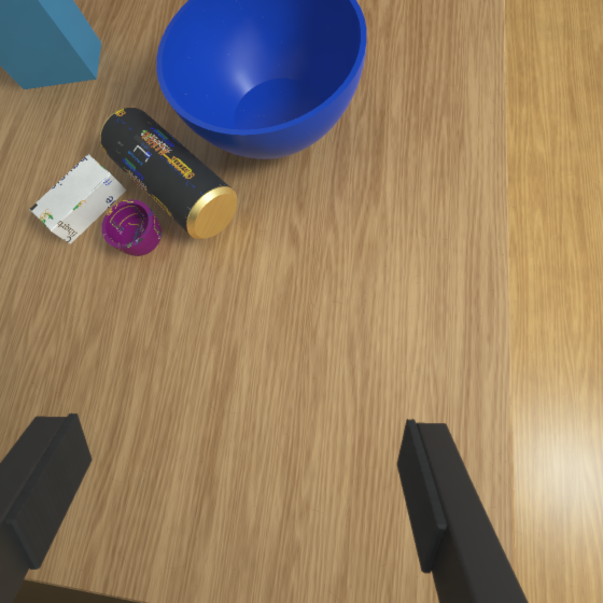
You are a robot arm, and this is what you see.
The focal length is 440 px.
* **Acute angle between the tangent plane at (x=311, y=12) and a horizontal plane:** 71 deg
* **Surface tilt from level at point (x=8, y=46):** 90 deg
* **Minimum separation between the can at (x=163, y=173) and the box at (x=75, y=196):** 1.0 cm
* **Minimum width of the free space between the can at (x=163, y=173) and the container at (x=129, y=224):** 0.7 cm
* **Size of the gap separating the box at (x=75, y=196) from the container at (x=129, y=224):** 2.5 cm
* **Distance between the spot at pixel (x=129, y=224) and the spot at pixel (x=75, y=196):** 5.0 cm
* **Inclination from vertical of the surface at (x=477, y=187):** 90 deg
